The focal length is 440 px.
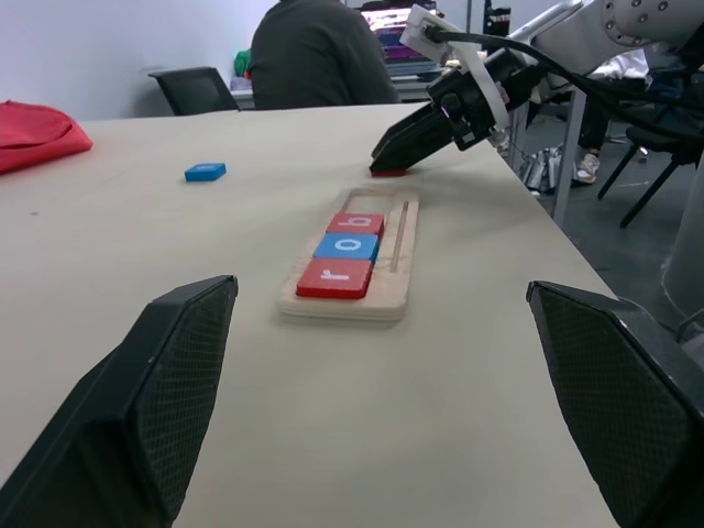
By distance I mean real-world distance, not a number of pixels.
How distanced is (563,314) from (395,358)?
0.290ft

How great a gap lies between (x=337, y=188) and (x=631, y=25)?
23.2 centimetres

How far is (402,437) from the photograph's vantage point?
0.431ft

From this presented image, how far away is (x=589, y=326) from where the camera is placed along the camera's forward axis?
77 millimetres

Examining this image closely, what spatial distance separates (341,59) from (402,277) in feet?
2.786

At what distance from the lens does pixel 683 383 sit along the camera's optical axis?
59 mm

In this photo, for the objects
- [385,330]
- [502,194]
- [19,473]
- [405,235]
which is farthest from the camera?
[502,194]

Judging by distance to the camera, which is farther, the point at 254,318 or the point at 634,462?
the point at 254,318

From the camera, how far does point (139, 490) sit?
0.061 metres

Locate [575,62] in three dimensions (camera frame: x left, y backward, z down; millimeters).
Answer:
(-162, -306, -147)

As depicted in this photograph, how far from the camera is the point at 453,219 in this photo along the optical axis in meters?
0.284

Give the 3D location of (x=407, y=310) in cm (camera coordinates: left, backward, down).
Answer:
(-2.6, -19.6, 2.1)

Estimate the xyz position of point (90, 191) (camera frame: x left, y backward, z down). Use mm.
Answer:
(240, -395, -68)

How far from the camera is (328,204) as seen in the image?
323 millimetres

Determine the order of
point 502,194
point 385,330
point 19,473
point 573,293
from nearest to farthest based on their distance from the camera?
point 19,473 → point 573,293 → point 385,330 → point 502,194

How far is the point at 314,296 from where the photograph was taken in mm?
197

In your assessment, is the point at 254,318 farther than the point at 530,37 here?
No

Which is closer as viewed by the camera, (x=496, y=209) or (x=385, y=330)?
(x=385, y=330)

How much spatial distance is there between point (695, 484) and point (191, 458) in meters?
0.076

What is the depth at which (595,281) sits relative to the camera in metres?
0.211

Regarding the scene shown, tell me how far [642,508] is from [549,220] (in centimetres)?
23.6

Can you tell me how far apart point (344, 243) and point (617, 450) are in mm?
179

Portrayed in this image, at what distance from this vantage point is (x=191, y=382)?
74mm
